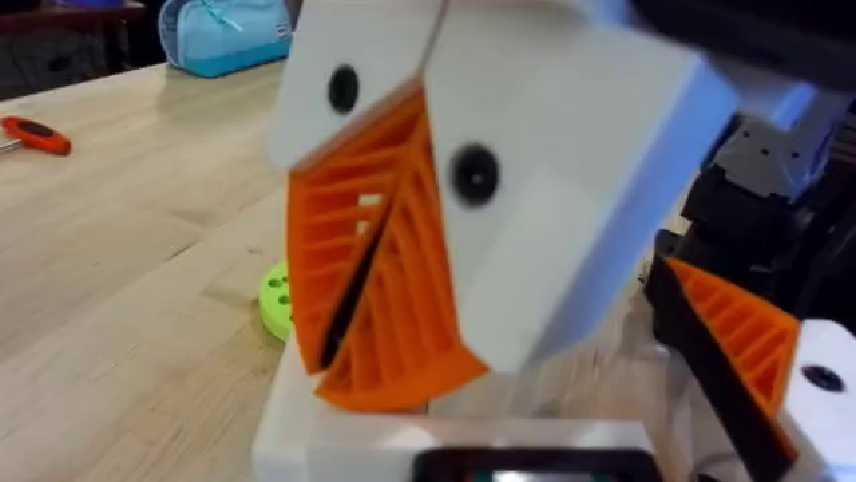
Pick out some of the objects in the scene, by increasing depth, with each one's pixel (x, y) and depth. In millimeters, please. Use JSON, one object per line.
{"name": "black electronic device", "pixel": [815, 42], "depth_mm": 53}
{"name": "lime green disc", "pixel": [273, 292], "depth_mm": 342}
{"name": "red handled tool", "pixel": [23, 131], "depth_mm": 463}
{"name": "light blue pencil case", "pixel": [202, 38], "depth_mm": 657}

